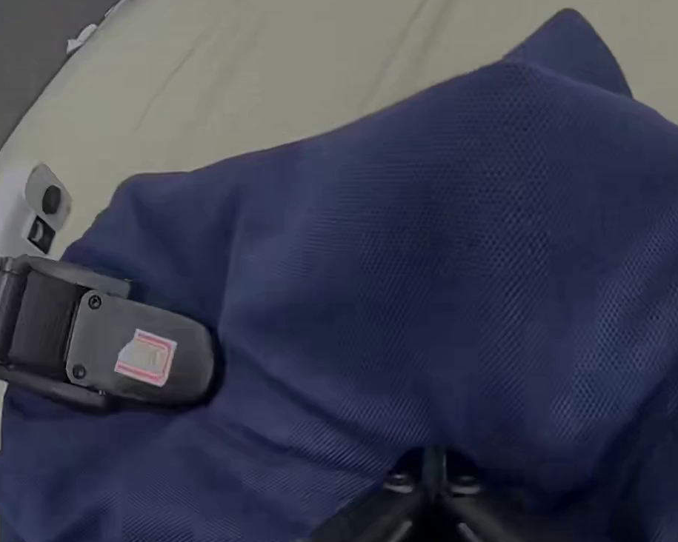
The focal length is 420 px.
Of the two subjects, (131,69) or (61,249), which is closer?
(61,249)

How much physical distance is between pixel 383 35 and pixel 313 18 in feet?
0.292

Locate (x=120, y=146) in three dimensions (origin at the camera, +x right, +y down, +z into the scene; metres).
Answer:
(-0.199, -0.108, 0.341)

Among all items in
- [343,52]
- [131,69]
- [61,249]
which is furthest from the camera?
[131,69]

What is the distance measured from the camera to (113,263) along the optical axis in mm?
192

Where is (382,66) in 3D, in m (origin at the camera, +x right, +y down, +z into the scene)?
(0.020, -0.111, 0.211)

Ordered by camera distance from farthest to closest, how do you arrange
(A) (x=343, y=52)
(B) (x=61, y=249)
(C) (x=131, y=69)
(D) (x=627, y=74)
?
1. (C) (x=131, y=69)
2. (B) (x=61, y=249)
3. (A) (x=343, y=52)
4. (D) (x=627, y=74)

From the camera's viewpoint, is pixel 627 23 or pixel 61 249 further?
pixel 61 249

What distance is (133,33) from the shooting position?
63.6cm

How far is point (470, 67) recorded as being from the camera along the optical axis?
0.591 ft

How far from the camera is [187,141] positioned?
0.894 ft

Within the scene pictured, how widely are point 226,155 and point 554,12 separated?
0.199m

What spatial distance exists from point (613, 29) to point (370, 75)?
0.129m

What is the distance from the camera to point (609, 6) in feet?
0.534

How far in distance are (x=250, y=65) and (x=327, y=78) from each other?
0.306ft

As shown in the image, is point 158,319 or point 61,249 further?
point 61,249

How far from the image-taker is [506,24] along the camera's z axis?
18.7 cm

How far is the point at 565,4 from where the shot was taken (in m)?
0.177

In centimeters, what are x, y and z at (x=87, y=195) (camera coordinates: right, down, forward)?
(-22.2, -6.4, 32.9)

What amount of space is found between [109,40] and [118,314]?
2.916 feet

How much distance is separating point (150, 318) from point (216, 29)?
1.132 ft

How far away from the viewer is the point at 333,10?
0.911 ft

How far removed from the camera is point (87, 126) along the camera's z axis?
0.449 metres
